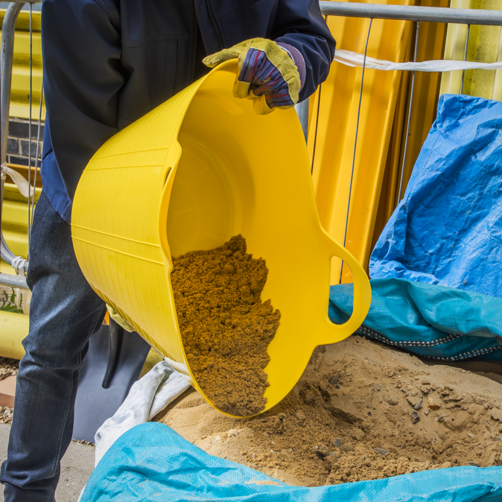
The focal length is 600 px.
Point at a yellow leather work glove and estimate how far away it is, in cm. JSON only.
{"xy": [265, 72], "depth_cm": 77.0}
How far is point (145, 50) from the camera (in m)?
0.849
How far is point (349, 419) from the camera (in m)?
0.992
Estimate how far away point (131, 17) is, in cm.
82.7
